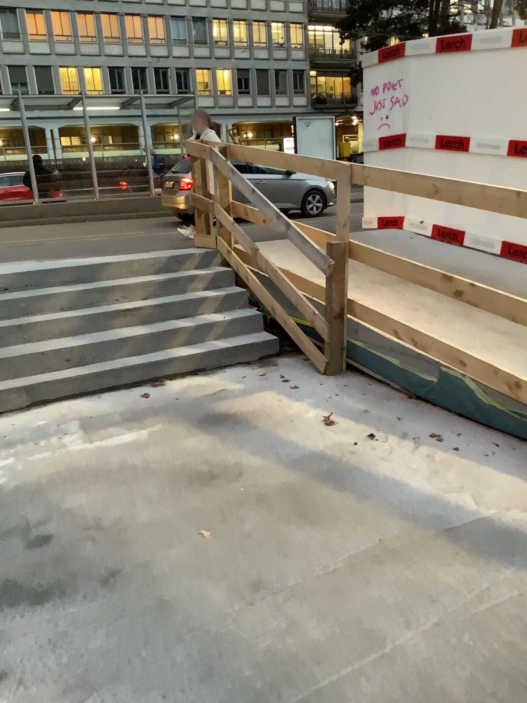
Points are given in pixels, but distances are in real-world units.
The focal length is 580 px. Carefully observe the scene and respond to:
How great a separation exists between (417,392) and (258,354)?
1.49 m

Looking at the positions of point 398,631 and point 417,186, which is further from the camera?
point 417,186

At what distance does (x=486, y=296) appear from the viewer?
10.4 ft

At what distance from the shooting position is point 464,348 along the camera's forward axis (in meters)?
3.46

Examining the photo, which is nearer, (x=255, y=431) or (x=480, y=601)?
(x=480, y=601)

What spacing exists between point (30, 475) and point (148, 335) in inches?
73.5

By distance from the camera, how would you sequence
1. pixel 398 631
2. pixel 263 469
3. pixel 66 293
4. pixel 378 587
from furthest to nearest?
pixel 66 293 → pixel 263 469 → pixel 378 587 → pixel 398 631

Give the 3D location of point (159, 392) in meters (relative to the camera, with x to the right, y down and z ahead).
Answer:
(-0.77, 0.36, 4.33)

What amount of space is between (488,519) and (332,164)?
104 inches

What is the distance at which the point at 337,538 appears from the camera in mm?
2379

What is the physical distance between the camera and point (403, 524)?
2441 mm

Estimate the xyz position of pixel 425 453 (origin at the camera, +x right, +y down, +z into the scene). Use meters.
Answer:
(0.86, 0.58, 3.07)

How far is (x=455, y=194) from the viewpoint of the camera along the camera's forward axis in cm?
311

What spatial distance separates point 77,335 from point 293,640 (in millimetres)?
3406

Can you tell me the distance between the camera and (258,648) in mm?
1829

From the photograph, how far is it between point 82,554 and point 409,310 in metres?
2.88

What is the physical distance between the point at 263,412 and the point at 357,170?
5.64 ft

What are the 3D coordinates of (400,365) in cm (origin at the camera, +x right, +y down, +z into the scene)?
(93, 14, 391)

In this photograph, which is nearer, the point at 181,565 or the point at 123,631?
the point at 123,631

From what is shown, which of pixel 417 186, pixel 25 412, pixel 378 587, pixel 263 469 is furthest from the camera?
pixel 25 412

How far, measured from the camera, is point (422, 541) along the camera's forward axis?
232cm

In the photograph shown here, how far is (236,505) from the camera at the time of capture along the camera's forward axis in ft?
8.85

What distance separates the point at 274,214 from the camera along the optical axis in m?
4.66
